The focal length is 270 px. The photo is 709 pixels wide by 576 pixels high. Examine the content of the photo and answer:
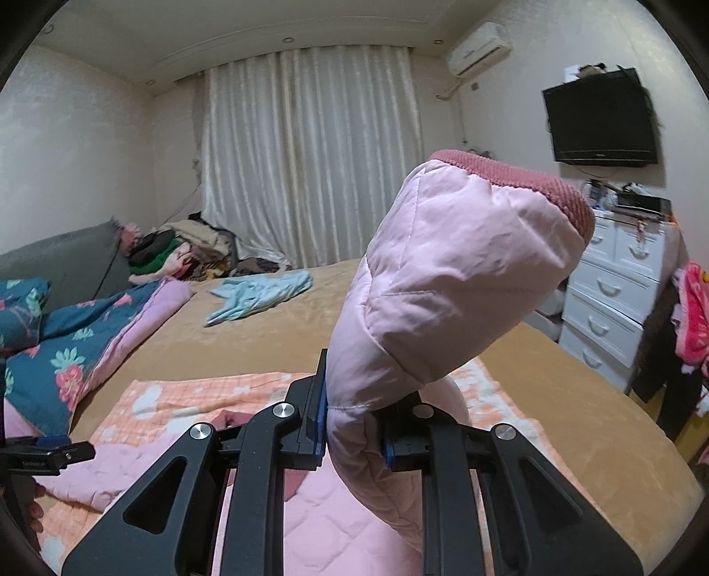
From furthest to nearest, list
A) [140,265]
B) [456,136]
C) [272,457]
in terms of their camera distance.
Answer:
[456,136], [140,265], [272,457]

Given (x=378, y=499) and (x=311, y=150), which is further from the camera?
(x=311, y=150)

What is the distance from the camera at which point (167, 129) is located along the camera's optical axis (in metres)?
2.07

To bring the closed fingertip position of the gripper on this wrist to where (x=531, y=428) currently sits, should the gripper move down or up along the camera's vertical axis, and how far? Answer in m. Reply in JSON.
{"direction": "down", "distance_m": 0.204}

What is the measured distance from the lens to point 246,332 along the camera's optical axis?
34.98 inches

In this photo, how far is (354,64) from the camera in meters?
2.05

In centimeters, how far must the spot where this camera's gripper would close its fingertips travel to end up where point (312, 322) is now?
79.5

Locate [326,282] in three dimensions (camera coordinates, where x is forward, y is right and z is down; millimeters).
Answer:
(1333, -133, -42)

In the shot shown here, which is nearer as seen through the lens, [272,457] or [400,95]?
[272,457]

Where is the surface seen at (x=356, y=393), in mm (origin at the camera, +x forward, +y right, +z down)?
(77, 1, 31)

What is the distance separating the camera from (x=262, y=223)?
2.47 m

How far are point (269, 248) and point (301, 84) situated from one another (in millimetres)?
1712

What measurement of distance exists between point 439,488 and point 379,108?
288.4cm

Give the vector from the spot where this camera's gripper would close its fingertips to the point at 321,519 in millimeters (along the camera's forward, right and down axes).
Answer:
(137, -43, 269)

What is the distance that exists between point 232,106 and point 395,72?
1695mm

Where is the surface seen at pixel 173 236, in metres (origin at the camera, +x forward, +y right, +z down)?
(1.786, -1.432, -0.431)

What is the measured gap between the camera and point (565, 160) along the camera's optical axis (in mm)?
1102

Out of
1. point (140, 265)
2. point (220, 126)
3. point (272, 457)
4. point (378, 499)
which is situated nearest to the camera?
point (272, 457)

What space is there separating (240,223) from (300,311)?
1.84 metres

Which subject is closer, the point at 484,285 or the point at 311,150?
the point at 484,285

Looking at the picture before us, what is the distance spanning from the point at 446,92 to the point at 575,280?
97.10 inches

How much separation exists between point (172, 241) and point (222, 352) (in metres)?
1.52

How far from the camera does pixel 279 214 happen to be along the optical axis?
246.4 cm

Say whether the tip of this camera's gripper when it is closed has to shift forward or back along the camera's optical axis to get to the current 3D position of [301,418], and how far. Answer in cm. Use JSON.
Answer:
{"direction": "back", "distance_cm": 5.0}

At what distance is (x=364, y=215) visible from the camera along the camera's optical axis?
2.60 meters

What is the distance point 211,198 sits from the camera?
2257 mm

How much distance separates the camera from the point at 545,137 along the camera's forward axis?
1.27 meters
